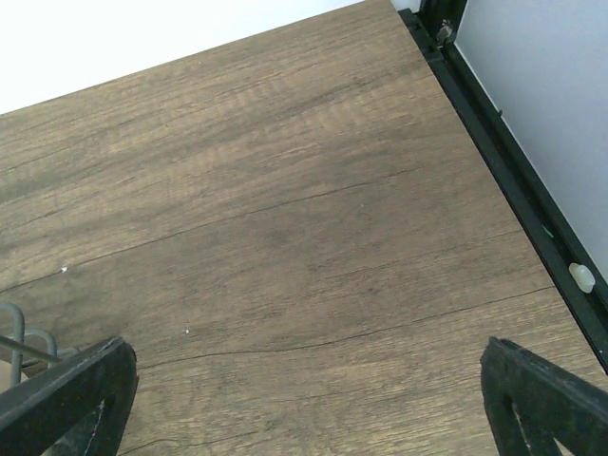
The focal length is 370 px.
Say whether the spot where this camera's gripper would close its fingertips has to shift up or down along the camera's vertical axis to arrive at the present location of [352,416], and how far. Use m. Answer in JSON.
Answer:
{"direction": "down", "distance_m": 0.068}

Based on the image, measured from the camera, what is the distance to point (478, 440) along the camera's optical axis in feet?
0.62

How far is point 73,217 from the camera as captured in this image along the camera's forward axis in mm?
273

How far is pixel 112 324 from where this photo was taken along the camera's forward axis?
237mm

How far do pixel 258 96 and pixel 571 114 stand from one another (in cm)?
22.0

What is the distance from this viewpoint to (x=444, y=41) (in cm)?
33.6

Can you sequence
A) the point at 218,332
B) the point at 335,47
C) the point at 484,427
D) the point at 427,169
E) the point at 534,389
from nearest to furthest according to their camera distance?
the point at 534,389 < the point at 484,427 < the point at 218,332 < the point at 427,169 < the point at 335,47

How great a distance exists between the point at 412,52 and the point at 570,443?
0.962 feet

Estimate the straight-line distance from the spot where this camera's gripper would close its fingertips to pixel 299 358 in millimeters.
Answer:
127

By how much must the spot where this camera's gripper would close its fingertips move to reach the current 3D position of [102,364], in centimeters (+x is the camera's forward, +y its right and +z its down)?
(-1.5, -4.5, -0.5)

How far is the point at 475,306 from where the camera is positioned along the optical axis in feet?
0.70

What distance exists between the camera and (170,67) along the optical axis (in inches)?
12.61

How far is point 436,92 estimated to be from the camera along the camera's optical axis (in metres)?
0.28

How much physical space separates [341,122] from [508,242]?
14.0cm

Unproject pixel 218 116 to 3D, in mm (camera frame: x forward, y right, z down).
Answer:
(293, -66, -88)

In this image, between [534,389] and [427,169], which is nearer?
[534,389]

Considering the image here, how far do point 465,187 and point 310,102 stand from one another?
0.13 metres

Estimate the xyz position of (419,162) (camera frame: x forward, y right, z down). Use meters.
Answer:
(0.254, 0.081, -0.045)

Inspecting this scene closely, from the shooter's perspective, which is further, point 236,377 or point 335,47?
point 335,47

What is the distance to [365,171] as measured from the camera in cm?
25.7

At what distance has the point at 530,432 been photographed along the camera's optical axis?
78 mm

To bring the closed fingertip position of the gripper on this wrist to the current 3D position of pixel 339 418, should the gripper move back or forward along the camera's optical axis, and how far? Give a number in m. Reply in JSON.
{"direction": "forward", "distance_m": 0.106}

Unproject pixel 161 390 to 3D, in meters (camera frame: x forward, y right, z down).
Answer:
(0.218, -0.083, 0.097)

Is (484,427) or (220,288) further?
(220,288)

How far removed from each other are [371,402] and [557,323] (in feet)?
0.37

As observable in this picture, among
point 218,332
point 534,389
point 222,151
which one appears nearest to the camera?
point 534,389

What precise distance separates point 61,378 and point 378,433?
0.17 meters
